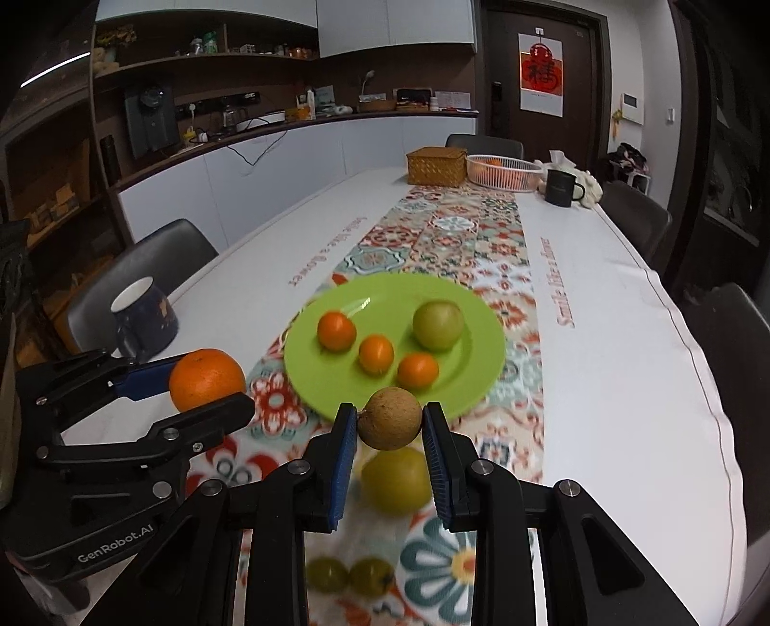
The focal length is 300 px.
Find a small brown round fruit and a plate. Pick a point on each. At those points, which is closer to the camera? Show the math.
Small brown round fruit: pixel (390, 418), depth ≈ 11.1 cm
Plate: pixel (472, 366), depth ≈ 26.3 cm
Comparison: 11.1 < 26.3
Closer to the camera: small brown round fruit
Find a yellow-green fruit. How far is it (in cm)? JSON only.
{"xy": [396, 479], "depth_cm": 16.2}
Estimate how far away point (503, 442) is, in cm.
21.8
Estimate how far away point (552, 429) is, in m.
0.221
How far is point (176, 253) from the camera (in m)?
0.487
